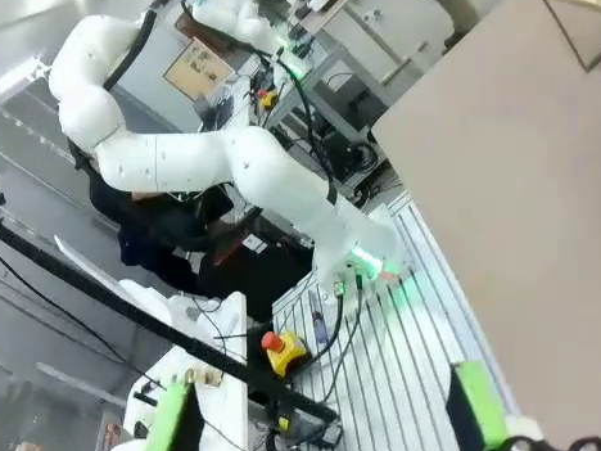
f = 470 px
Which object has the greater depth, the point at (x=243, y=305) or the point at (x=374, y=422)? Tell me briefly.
The point at (x=243, y=305) lies farther out.
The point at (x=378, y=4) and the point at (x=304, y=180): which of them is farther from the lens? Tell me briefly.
I'd go with the point at (x=378, y=4).
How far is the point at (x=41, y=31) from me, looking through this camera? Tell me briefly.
Looks like 3.61 m.
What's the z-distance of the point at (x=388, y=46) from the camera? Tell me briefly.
It's 2.60 m away.
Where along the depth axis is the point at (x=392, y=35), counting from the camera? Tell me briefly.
Somewhere near 2.57 m.
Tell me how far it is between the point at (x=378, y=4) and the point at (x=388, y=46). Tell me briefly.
That's roughly 0.26 m.
